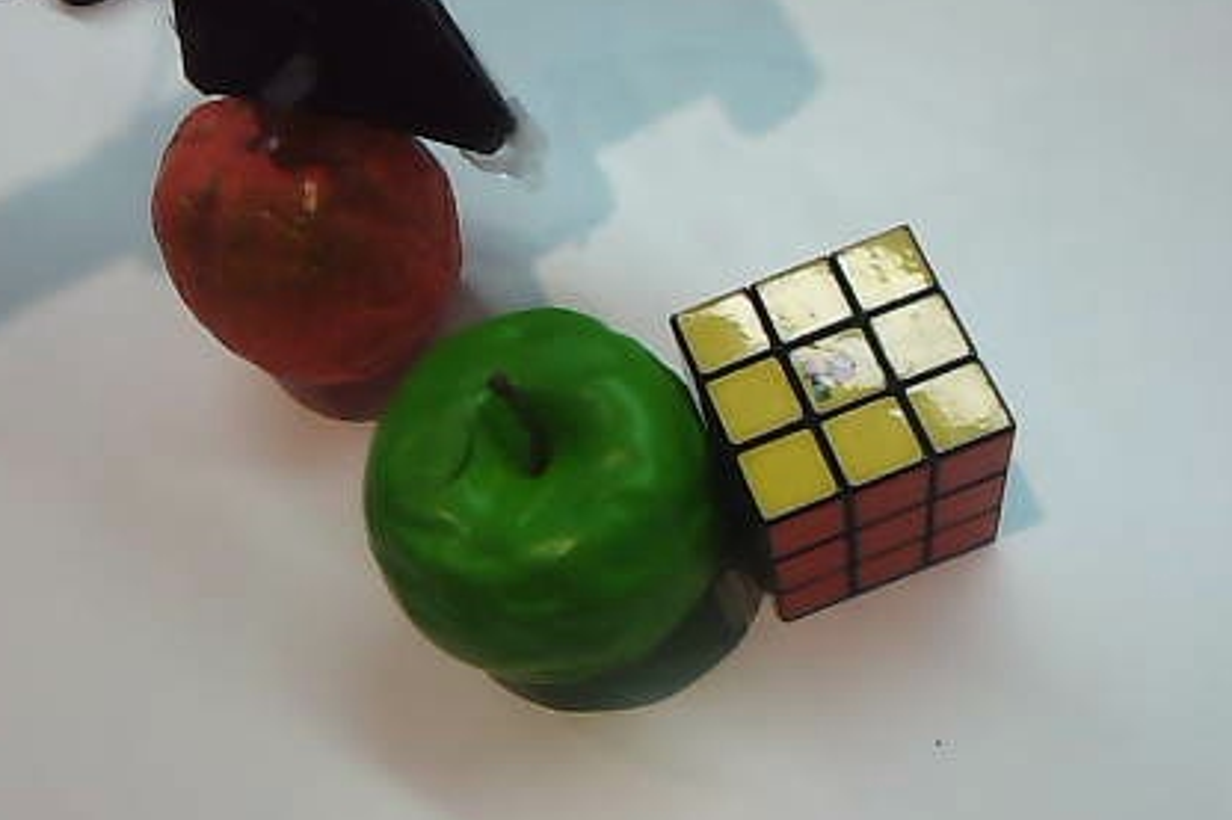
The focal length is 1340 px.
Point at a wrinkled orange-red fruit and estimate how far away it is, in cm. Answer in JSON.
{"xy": [306, 232], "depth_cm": 30.3}
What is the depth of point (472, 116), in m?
0.33
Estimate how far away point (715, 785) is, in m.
0.31
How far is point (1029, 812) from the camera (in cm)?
30.3
